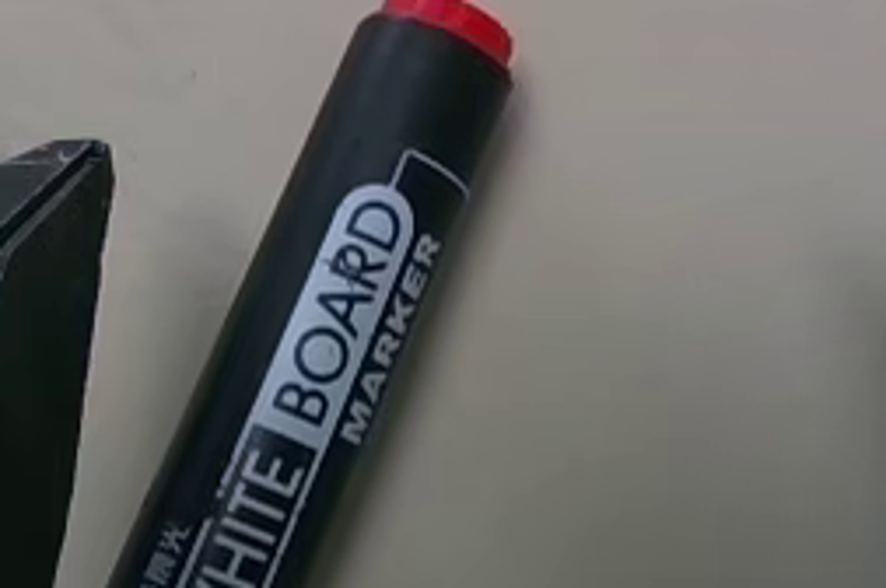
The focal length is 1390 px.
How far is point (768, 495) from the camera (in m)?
0.146
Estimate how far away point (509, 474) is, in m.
0.144
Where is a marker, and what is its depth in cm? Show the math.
Position in the image: (281, 425)
Opposite edges: (170, 458), (327, 529)
Size in the image = √((327 − 170)² + (529 − 458)²) = 172 px
True size ≈ 1.6 cm
Depth = focal length × true size ÷ size in the image = 1390 × 1.6 ÷ 172 = 12.9 cm
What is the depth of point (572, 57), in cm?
15.9
